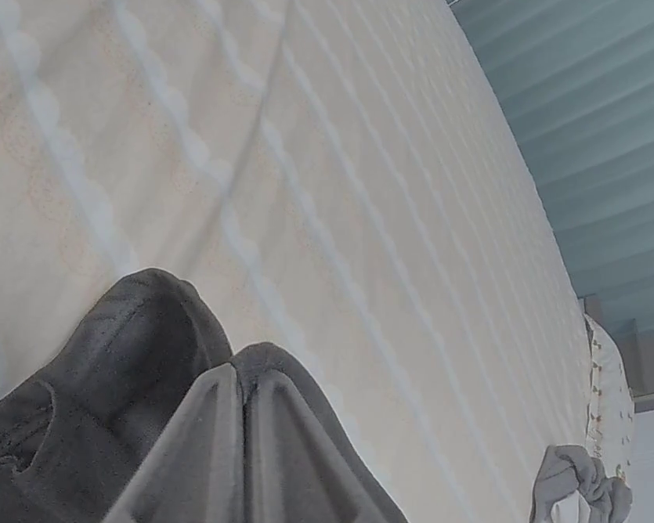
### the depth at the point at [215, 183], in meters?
0.237

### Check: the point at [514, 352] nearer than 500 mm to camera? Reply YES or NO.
NO

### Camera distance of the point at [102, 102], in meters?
0.183

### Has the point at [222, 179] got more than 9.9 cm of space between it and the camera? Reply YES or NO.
YES

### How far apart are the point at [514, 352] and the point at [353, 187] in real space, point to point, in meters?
0.437

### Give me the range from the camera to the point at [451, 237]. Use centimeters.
51.8

